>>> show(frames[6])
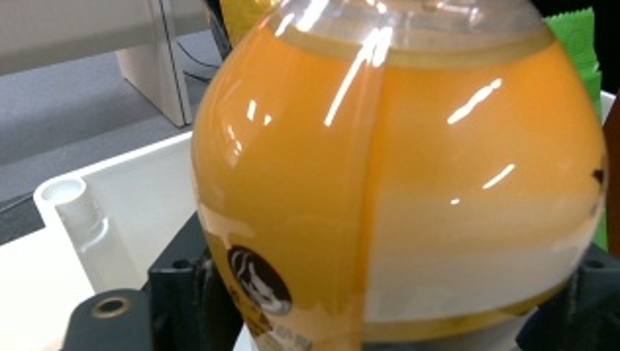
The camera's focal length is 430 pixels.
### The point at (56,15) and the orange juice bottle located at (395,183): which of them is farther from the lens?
It's the point at (56,15).

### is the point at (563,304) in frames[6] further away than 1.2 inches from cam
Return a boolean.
true

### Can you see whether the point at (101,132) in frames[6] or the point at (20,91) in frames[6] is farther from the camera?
The point at (20,91) in frames[6] is the more distant one.

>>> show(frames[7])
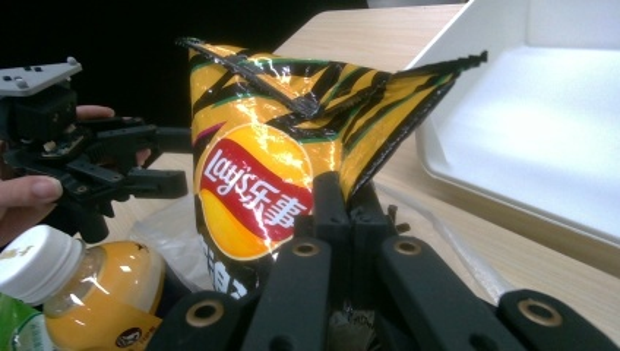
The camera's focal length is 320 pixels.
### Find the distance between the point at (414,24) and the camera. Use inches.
I'd estimate 17.5 inches.

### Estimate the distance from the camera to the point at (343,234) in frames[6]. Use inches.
2.0 inches from the camera.

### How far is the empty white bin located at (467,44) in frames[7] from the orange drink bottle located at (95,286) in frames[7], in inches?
Estimated: 12.6 inches.

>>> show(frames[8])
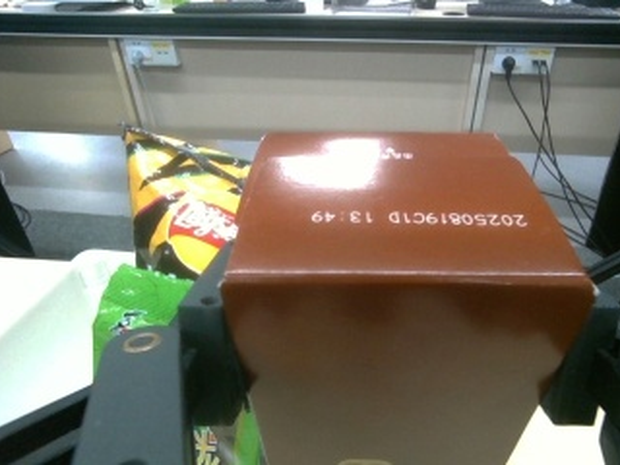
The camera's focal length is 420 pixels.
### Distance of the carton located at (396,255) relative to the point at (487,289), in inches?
I get 0.6 inches.

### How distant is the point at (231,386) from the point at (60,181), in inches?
About 91.0 inches apart.

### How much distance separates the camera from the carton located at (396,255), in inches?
I'd say 2.6 inches.

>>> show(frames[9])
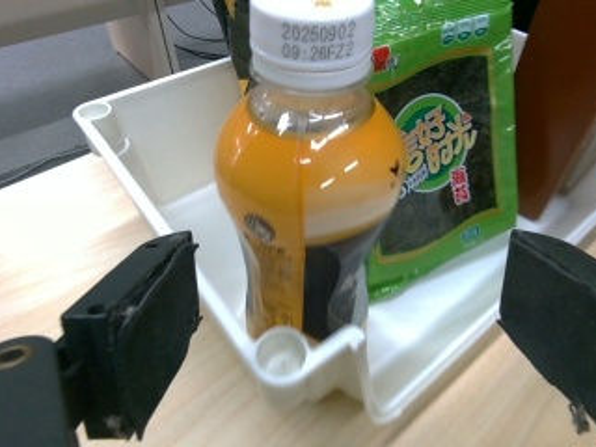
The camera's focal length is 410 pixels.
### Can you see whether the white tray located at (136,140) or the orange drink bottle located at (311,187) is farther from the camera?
The white tray is further away.

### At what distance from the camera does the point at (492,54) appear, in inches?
Looks like 7.9 inches.

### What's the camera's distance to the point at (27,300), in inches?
9.2 inches or so.

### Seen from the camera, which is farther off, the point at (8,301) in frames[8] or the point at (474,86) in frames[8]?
The point at (474,86) in frames[8] is more distant.

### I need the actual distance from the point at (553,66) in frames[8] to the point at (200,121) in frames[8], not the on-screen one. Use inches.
Around 46.5 inches, point to point.

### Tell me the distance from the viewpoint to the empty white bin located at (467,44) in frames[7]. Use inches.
Depth: 11.0 inches.

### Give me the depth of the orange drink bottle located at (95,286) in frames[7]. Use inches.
Estimated at 5.7 inches.

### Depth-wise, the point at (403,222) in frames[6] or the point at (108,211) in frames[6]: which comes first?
the point at (403,222) in frames[6]

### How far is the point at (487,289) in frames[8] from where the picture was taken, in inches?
Estimated at 2.5 inches.

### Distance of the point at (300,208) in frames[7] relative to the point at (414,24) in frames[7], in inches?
16.7 inches

